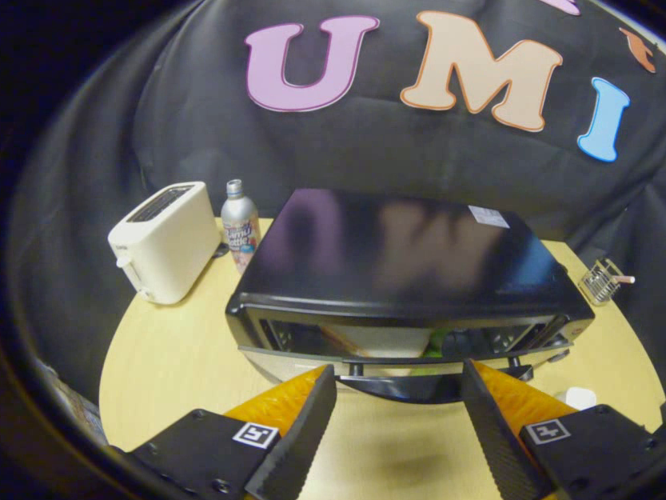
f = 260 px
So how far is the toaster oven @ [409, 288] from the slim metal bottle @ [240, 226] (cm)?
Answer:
Around 29 cm.
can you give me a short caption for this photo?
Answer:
a robot gripper reaches toward a black oven on a round table, with colorful letters on the dark backdrop behind.
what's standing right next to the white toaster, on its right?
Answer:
a silver bottle
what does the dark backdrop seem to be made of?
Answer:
black fabric
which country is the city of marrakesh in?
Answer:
marrakesh is in morocco.
